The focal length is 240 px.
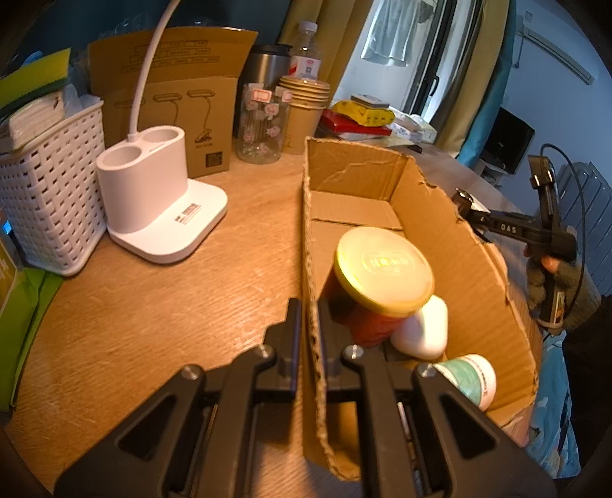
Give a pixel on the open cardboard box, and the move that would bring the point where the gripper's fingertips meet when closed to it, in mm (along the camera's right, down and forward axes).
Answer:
[451,245], offset (118, -37, 29)

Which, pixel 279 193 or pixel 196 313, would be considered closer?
pixel 196 313

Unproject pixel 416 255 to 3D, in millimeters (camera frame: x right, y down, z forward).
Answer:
(63, 4, 120)

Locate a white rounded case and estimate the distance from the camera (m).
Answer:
(425,326), 0.134 m

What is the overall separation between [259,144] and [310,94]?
3.95 inches

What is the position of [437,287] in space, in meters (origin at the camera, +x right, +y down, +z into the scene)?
(0.111, 0.033, 0.170)

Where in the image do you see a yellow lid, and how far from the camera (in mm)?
[382,264], 110 mm

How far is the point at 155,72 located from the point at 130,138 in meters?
0.07

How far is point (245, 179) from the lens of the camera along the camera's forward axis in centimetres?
26.4

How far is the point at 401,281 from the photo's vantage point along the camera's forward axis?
104mm

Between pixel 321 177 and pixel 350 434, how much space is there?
0.24m

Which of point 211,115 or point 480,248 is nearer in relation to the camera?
point 480,248

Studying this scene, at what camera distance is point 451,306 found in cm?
15.0

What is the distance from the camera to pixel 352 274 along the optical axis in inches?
4.05

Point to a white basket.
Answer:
[50, 199]

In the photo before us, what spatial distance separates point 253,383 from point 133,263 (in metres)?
0.15

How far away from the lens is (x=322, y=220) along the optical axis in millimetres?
228

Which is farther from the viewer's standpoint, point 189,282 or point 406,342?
point 189,282

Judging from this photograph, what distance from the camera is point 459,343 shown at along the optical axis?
5.24 inches

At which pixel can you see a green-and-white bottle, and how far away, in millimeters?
(470, 377), 82 millimeters

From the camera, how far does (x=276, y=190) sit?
0.843ft

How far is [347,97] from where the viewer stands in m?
2.13
